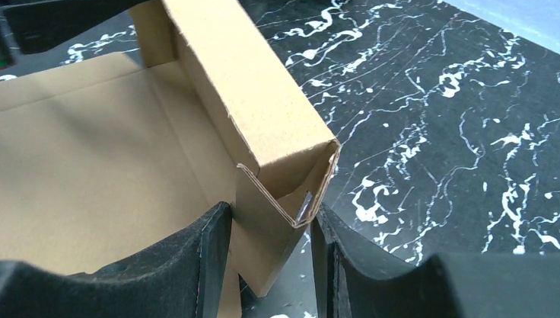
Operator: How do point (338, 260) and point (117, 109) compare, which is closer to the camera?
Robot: point (338, 260)
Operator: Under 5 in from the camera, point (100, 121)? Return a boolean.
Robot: false
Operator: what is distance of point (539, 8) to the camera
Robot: 17.2 in
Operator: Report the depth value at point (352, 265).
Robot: 2.8 in
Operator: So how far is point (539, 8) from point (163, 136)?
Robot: 20.0 in
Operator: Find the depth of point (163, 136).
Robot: 10.6 in
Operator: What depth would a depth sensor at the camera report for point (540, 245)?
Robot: 10.1 in
